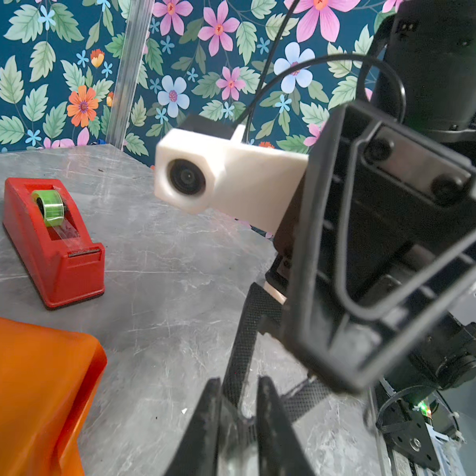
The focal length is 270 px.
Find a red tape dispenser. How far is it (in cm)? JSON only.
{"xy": [64, 261], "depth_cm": 26.7}
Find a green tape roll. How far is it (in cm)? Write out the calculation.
Pixel: (48, 200)
Edges: (43, 190), (60, 225)
Size in pixels = √((60 − 43)² + (225 − 190)²) = 39 px
Physical size ≈ 4.2 cm
Distance = focal length × physical size / size in pixels = 270 × 4.2 / 39 = 29.1 cm
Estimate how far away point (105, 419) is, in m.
0.232
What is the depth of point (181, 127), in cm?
14.4
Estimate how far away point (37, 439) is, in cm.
14.5
